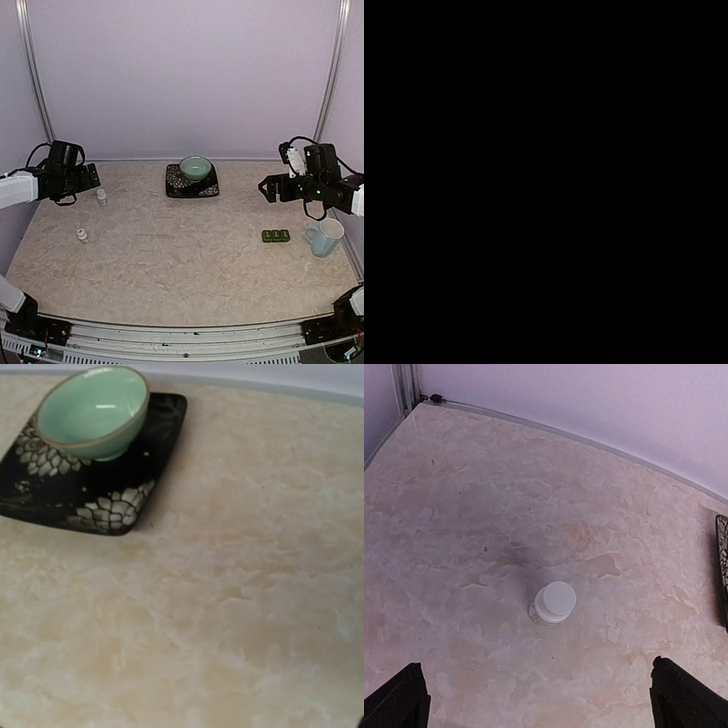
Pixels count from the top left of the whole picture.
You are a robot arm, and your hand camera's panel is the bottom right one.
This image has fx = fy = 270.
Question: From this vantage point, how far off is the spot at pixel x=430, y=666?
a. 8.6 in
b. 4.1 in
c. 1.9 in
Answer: a

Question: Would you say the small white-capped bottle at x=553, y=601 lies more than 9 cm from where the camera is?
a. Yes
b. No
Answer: a

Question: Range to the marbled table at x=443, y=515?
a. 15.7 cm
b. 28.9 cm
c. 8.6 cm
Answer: b

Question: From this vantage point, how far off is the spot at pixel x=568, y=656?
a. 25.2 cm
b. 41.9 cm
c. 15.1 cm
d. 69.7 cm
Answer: a

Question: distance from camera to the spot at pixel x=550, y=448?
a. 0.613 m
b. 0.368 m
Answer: b

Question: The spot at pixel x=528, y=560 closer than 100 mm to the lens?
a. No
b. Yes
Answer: a

